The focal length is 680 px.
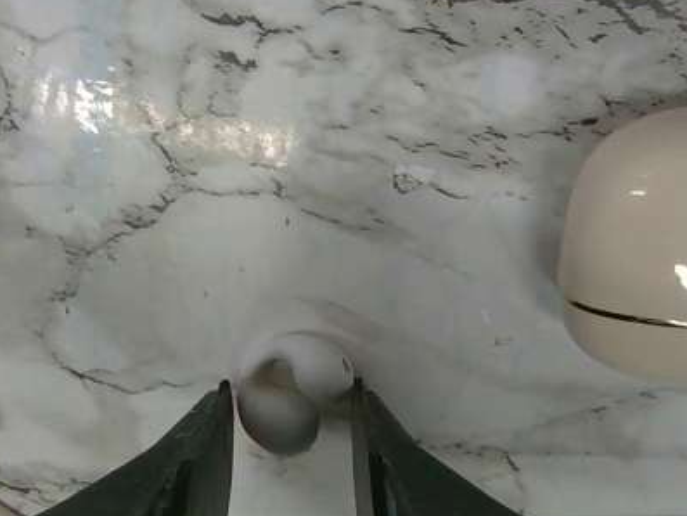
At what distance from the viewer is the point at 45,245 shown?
146mm

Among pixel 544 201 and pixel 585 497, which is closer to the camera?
pixel 544 201

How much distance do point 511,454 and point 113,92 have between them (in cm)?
11.2

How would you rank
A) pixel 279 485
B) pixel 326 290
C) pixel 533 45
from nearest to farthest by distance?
pixel 533 45
pixel 326 290
pixel 279 485

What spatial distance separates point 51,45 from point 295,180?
2.03 inches

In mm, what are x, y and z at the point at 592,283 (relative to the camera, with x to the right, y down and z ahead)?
(39, 4, 109)

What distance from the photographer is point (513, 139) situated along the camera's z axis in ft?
0.40

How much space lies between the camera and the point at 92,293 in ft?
0.49

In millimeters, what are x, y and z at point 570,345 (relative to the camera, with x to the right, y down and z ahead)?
(45, 18, 135)

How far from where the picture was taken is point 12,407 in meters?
0.17

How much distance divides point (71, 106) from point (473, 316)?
8.8 centimetres

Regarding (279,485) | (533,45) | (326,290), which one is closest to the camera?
(533,45)

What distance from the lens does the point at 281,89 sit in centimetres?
12.4

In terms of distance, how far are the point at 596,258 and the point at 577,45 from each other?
0.04 meters

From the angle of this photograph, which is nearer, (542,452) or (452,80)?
(452,80)

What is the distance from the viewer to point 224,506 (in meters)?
0.12

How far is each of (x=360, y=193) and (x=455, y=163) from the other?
1.8cm

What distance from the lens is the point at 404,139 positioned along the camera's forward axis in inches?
4.89

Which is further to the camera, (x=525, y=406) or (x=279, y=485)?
(x=279, y=485)

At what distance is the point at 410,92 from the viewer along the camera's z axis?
0.395 ft

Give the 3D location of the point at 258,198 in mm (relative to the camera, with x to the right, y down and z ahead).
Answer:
(-17, -11, 133)

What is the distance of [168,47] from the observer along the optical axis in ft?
0.41

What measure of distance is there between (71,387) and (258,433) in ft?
0.17
